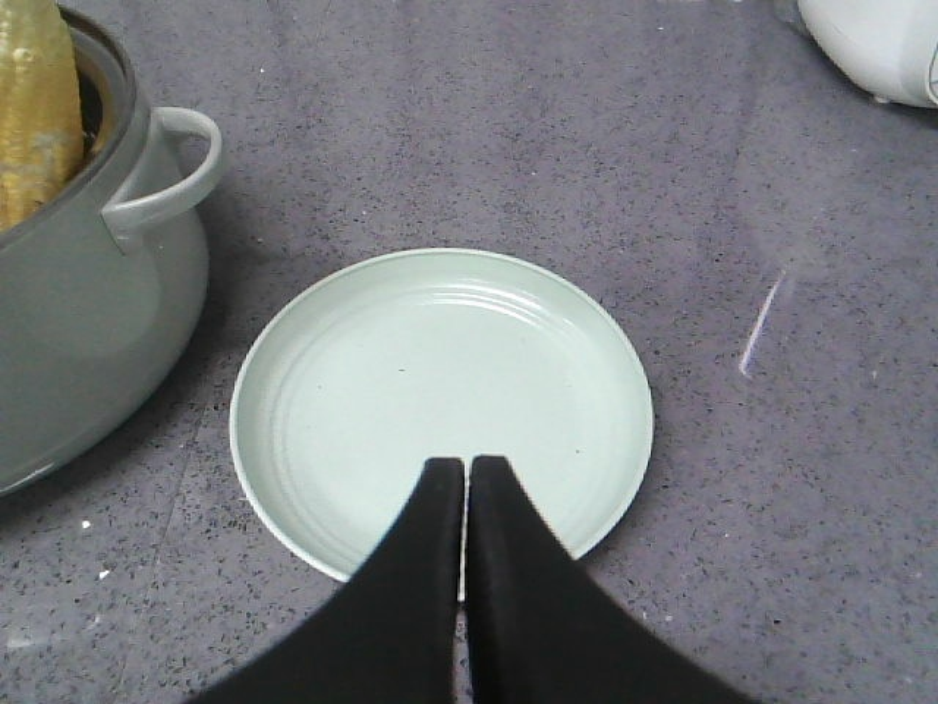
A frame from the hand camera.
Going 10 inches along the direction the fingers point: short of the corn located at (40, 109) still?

no

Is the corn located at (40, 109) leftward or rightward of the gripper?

left

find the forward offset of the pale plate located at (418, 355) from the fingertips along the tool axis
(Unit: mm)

approximately 254 millimeters

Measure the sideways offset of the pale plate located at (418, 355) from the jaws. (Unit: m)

left: 0.025 meters

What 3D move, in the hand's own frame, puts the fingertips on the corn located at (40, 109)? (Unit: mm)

left: 151 millimeters / up: 51 millimeters / forward: 171 millimeters

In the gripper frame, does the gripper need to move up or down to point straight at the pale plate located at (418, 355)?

down

